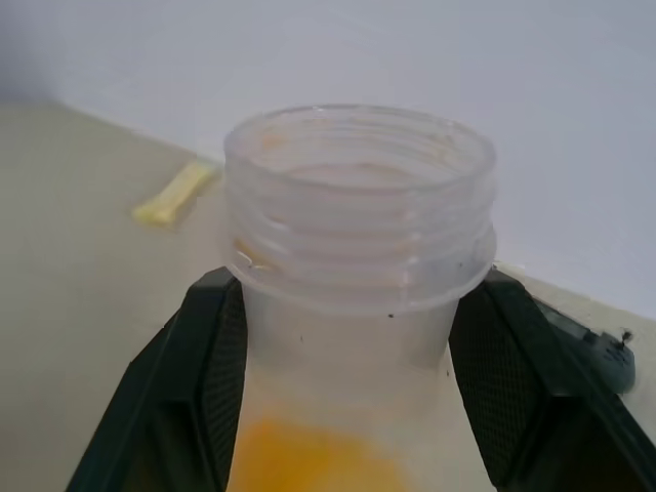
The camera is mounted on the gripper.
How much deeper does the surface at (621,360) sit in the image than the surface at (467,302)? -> About 0.325 m.
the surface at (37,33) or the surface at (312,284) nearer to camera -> Pretty sure it's the surface at (312,284).
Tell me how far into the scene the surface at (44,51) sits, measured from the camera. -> About 0.796 m from the camera.
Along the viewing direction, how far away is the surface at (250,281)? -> I'd estimate 0.075 m.
